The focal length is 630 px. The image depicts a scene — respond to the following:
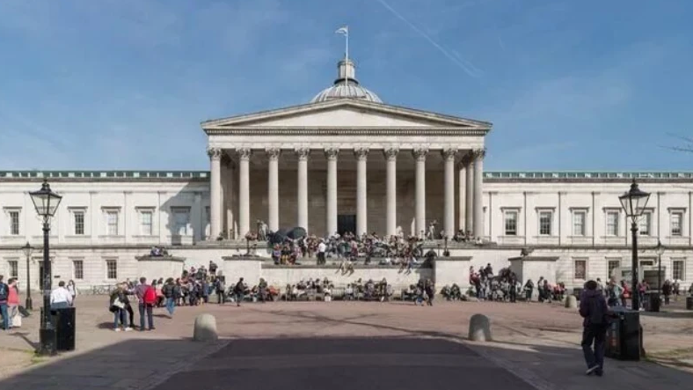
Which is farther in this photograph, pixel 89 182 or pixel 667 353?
pixel 89 182

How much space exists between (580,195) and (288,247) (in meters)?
36.1

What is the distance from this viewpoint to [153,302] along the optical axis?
2159 centimetres

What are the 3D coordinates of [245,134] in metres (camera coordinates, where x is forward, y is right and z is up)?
(56.33, -9.00, 5.43)

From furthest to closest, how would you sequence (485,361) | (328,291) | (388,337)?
(328,291) → (388,337) → (485,361)

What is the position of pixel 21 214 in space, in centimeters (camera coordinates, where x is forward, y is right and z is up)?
(6544, -3381, -201)

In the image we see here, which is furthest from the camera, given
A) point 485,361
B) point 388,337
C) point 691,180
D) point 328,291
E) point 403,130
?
point 691,180

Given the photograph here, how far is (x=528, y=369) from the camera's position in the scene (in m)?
13.9

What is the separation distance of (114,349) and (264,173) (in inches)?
1932

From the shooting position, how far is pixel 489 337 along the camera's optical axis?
18852 millimetres

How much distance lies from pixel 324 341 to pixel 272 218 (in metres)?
37.3

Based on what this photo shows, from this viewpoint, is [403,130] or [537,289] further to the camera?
[403,130]

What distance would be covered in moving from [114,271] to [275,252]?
27.4m

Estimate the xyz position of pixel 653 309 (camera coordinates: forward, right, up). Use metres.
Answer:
(32.71, 15.90, -5.91)

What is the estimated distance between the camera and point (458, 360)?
14914 millimetres

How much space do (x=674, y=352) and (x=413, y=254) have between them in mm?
29430

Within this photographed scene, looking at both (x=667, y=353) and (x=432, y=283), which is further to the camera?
(x=432, y=283)

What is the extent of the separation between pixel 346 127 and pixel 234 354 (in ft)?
136

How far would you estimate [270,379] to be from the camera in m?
12.4

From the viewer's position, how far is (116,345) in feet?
58.1

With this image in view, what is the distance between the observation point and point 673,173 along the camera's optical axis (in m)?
69.8

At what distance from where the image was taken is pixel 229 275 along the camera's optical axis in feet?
138

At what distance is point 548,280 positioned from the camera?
42326 mm
